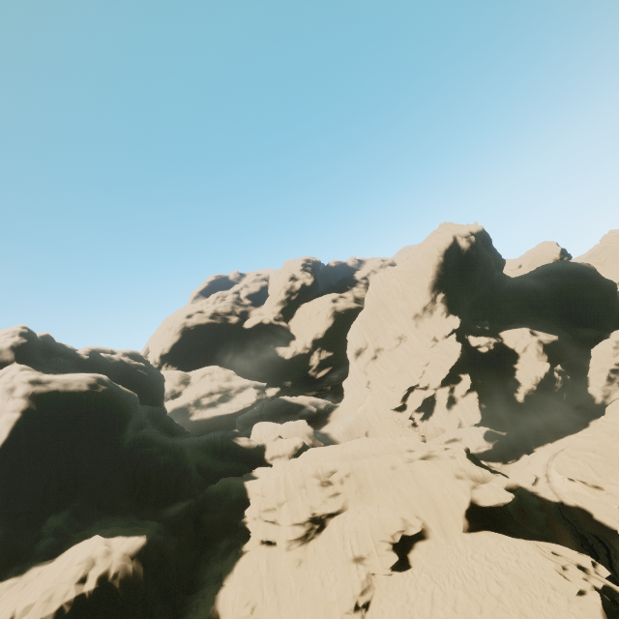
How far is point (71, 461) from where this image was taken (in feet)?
98.7

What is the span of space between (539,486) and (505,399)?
51.0 feet

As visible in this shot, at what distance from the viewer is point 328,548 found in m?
22.9

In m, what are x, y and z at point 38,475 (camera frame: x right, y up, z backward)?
(-25.09, -15.34, -28.62)

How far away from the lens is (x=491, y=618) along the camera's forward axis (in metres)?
15.0

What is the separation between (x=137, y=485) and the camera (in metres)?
33.5

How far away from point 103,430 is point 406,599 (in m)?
31.9

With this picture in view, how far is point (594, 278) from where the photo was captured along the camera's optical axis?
2793 inches

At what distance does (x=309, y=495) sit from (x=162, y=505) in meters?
16.2

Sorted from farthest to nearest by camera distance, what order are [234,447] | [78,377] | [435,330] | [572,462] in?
[435,330], [234,447], [572,462], [78,377]

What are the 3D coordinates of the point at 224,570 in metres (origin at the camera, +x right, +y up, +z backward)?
(-6.76, -20.83, -24.73)

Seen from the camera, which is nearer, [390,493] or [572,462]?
[390,493]

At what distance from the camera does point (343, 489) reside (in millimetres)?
27797

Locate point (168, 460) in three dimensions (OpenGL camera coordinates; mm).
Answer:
(-16312, -17545, -35875)

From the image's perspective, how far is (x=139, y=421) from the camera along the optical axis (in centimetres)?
4338

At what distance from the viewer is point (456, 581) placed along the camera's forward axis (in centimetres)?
1762

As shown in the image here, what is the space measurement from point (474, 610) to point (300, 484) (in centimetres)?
1611

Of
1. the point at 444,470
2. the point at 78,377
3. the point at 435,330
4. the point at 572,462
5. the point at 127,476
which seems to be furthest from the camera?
the point at 435,330

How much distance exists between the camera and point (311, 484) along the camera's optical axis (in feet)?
92.9

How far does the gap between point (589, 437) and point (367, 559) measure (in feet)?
122

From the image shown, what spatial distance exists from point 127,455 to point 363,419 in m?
47.9

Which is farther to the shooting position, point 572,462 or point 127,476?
point 572,462

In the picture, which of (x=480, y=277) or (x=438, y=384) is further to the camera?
(x=480, y=277)
